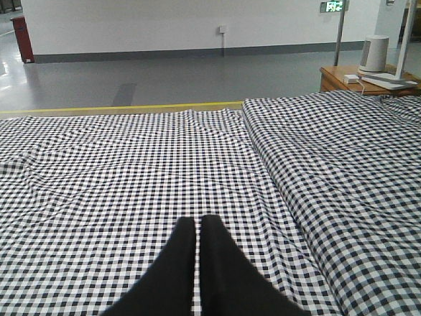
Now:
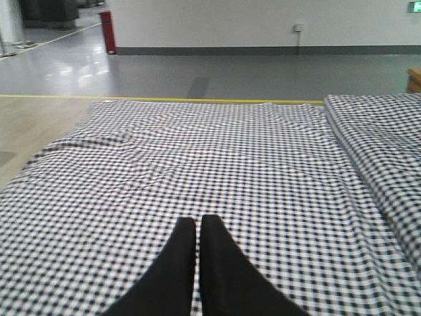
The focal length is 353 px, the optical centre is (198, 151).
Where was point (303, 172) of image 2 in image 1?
[220, 184]
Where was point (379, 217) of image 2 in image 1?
[293, 227]
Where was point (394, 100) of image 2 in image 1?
[306, 101]
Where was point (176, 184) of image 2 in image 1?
[82, 213]
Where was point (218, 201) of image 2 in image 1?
[129, 228]
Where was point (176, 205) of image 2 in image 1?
[80, 239]
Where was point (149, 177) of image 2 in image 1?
[51, 208]
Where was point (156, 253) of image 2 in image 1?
[51, 306]
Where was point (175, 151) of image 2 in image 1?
[85, 172]
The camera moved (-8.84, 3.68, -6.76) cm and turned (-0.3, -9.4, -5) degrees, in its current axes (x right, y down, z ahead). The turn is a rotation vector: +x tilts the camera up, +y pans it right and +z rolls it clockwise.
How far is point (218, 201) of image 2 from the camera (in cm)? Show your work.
Match in image 1: (129, 228)
Lens distortion: small
Corrected for the turn = (129, 228) rotated by (0.3, 9.4, 5) degrees = (182, 221)
Parallax in x = 182 - 218 = -36 px
Pixels from centre = 182 - 198 = -16 px
Depth = (focal length * move right - pixels from centre * move ahead) / parallax = (353 * (-8.84) - (-16) * (-6.76)) / (-36) = (-3120.52 - 108.16) / (-36) = -3228.68 / (-36) = 89.7 cm
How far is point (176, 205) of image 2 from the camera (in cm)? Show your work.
Match in image 1: (80, 239)
Lens distortion: small
Corrected for the turn = (80, 239) rotated by (0.3, 9.4, 5) degrees = (135, 226)
Parallax in x = 135 - 176 = -41 px
Pixels from centre = 135 - 198 = -63 px
Depth = (focal length * move right - pixels from centre * move ahead) / parallax = (353 * (-8.84) - (-63) * (-6.76)) / (-41) = (-3120.52 - 425.88) / (-41) = -3546.4 / (-41) = 86.5 cm
